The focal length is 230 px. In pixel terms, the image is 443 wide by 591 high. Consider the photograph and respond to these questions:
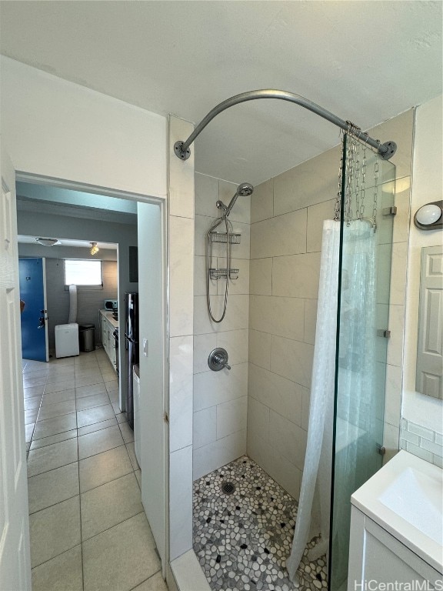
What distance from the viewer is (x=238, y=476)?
1956 millimetres

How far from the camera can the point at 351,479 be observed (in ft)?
3.47

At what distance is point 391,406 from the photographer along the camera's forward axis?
1181mm

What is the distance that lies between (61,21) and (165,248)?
83cm

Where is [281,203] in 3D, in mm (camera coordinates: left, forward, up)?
(-469, 1753, 715)

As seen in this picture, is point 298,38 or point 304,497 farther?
point 304,497

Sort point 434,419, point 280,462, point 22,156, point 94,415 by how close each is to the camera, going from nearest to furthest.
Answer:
1. point 22,156
2. point 434,419
3. point 280,462
4. point 94,415

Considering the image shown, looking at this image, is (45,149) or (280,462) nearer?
(45,149)

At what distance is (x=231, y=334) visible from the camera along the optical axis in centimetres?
200

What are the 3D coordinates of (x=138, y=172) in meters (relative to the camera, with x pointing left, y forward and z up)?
(0.41, 1.11, 0.60)

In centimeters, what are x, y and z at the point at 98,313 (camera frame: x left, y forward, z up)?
(327, 596, -48)

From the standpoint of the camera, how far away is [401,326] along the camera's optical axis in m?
1.14

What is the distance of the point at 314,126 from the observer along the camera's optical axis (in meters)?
1.23

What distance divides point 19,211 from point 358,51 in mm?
3648

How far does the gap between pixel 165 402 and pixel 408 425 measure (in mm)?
1257

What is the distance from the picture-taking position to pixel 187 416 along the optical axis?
1293mm

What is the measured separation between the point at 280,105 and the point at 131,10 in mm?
678

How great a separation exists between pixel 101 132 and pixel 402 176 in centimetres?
146

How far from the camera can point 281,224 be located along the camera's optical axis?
5.79 feet

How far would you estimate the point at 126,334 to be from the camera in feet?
9.12

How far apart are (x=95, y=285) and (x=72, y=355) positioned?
1.80 meters

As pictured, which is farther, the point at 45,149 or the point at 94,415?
the point at 94,415

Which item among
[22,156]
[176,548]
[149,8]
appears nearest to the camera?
[149,8]
